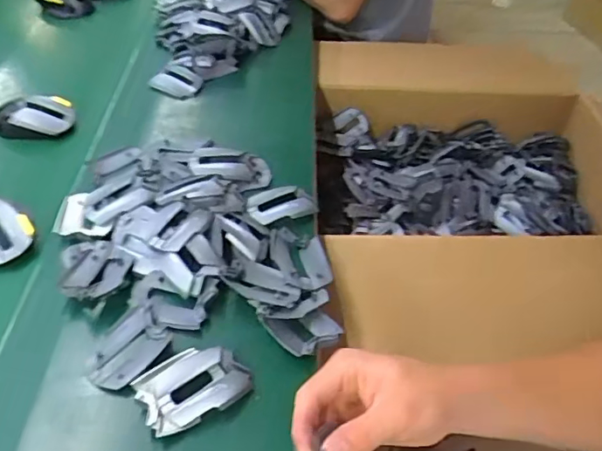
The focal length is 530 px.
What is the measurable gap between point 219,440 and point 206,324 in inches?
4.23

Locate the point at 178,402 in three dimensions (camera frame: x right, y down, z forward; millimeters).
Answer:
(-105, 153, 454)

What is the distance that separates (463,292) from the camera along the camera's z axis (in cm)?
61.9

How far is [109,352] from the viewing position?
1.605 ft

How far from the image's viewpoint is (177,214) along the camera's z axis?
0.57 metres

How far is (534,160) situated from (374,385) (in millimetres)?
696

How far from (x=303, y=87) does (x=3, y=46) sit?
3.514 feet

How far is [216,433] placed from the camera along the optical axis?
0.46 m

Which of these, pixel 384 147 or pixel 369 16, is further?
pixel 369 16

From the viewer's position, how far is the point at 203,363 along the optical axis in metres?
0.48

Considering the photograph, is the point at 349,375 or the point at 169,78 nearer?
the point at 349,375

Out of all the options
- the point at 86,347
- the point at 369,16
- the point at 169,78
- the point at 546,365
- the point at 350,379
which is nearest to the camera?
the point at 350,379

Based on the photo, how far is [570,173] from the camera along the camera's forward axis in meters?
0.91

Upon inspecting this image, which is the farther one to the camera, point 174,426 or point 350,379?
point 174,426

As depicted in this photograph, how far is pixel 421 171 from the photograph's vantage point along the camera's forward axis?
34.93 inches

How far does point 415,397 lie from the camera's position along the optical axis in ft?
1.14

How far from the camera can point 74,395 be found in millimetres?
461

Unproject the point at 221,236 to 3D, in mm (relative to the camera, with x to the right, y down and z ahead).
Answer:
(-86, 12, 568)

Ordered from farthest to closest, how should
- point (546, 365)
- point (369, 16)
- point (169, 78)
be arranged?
point (369, 16), point (169, 78), point (546, 365)

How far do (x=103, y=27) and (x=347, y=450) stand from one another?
0.98m

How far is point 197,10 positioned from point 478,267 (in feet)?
2.01

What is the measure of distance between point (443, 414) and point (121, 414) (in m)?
0.27

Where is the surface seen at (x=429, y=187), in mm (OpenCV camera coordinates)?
(209, -63, 868)
